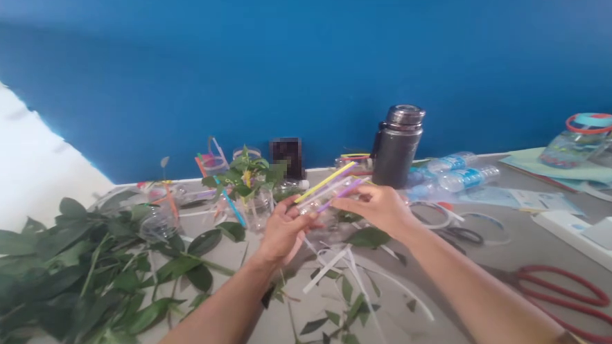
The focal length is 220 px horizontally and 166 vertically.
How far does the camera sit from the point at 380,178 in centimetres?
57.5

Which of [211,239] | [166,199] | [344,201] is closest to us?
[344,201]

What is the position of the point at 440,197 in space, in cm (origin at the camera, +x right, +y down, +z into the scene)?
(31.8, 7.8, 54.1)

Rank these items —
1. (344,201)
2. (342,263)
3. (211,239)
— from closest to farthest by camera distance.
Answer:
(344,201)
(342,263)
(211,239)

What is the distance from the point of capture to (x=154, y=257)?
1.369 feet

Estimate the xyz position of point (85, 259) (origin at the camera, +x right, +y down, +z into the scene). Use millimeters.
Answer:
(-373, 195, 383)

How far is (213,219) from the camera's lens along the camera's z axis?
49.8cm

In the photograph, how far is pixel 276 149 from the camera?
55.1cm

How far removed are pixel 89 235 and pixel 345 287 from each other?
47.8cm

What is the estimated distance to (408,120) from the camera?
0.431m

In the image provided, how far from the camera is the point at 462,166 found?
58.5cm

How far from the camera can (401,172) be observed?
1.743ft

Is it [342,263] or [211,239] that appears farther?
[211,239]

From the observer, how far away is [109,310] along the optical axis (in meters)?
0.342

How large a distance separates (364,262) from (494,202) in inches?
14.36

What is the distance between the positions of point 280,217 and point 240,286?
0.431 feet

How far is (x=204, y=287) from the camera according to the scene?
14.06 inches

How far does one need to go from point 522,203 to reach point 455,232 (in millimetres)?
217

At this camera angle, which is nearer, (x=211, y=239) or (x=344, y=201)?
(x=344, y=201)

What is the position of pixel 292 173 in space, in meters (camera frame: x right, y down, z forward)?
(-0.038, 0.003, 0.594)

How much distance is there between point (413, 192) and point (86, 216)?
0.700m

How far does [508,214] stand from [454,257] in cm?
31.8

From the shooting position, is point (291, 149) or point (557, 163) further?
point (557, 163)
